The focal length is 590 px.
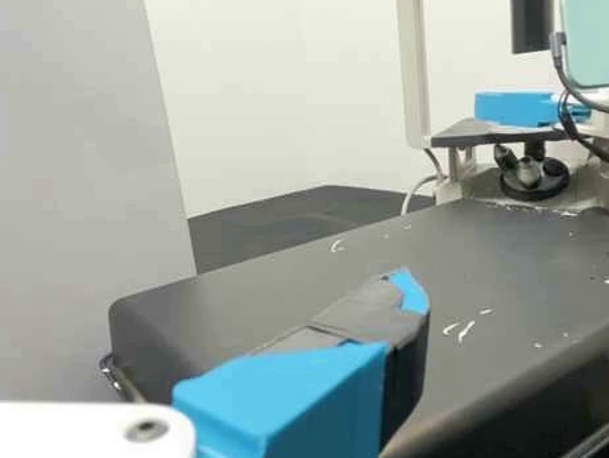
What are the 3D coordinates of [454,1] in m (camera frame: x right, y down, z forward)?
(0.261, -0.396, 1.023)

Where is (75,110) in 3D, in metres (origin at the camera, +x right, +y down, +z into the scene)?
(-0.148, -0.077, 0.389)

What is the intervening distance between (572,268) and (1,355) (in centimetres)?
34.1

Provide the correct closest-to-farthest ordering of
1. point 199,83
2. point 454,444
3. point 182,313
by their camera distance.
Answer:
1. point 454,444
2. point 182,313
3. point 199,83

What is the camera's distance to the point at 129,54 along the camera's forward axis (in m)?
0.409

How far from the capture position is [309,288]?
1.172 ft

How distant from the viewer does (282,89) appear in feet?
4.230

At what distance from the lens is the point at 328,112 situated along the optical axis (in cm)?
129.9

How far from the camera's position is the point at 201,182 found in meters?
1.179

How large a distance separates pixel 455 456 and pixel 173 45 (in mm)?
1045

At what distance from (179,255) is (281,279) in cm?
10.3

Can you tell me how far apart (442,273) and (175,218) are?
0.664 ft

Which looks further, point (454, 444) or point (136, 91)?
point (136, 91)

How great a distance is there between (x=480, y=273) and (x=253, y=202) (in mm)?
947

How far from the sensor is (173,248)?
0.441 m

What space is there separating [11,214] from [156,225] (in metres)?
0.094

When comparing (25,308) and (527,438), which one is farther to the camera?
(25,308)

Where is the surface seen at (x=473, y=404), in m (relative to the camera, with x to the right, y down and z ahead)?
(0.062, 0.064, 0.217)

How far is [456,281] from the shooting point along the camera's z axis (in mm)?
335

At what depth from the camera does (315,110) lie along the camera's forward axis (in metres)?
1.327

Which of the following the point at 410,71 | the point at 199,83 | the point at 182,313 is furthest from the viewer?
the point at 199,83

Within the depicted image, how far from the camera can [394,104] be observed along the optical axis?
1.164m

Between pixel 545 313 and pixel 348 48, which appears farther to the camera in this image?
pixel 348 48
